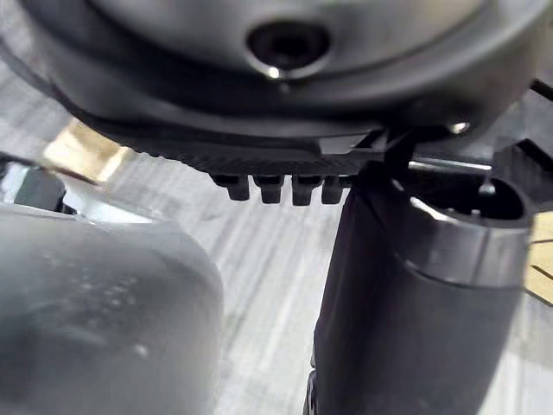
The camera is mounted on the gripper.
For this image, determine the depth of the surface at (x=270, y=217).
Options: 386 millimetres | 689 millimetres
689 millimetres
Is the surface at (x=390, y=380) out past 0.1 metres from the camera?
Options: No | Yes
No
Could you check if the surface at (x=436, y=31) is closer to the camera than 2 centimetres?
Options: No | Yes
No
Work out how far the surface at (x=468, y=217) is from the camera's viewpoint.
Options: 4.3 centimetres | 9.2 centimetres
4.3 centimetres
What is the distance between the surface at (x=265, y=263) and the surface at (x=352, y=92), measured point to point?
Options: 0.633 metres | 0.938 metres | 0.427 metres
0.633 metres
